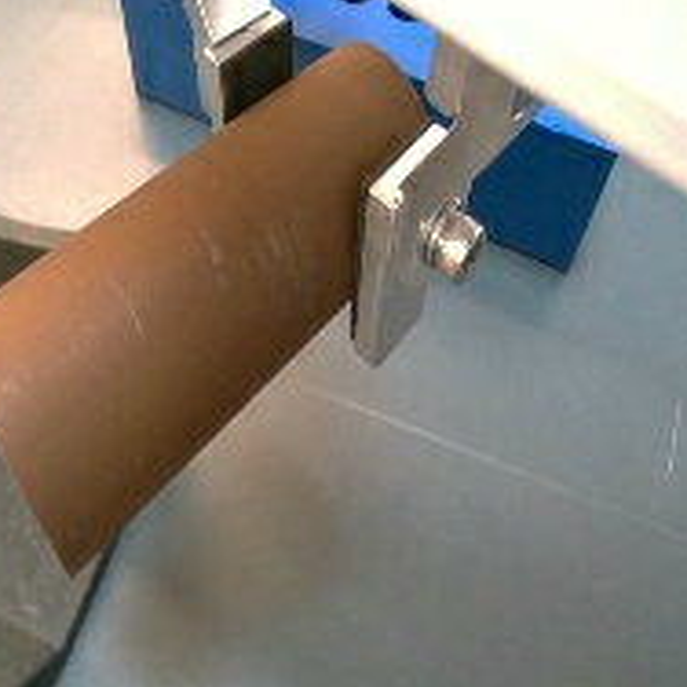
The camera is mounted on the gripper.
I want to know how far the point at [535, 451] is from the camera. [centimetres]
21.8 centimetres.
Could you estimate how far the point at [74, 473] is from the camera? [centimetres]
8.7 centimetres.
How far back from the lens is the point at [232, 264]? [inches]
4.0 inches.
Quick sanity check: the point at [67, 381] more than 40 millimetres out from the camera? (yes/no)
Yes.
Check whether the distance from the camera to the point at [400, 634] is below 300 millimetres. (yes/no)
Yes.
